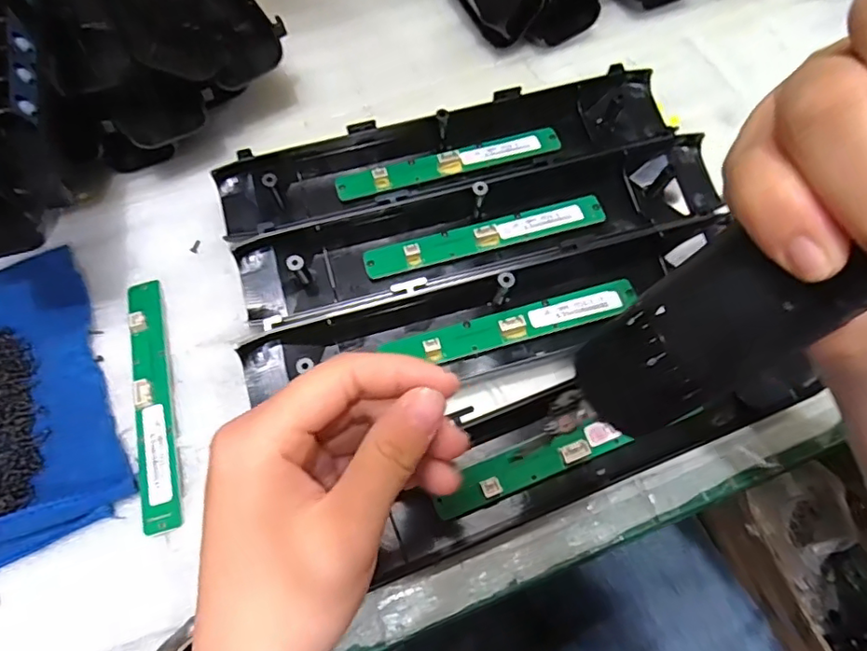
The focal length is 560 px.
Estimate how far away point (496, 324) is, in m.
0.288
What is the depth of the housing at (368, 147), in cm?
34.2
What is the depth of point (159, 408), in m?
0.288
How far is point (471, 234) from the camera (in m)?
0.314
